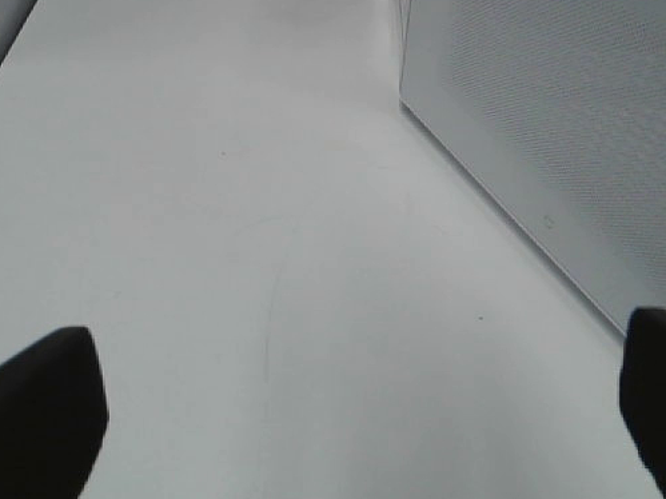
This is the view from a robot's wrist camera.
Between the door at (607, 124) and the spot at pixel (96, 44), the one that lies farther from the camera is the spot at pixel (96, 44).
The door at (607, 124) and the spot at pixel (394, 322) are 17.2 cm apart.
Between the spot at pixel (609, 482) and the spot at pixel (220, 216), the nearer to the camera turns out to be the spot at pixel (609, 482).
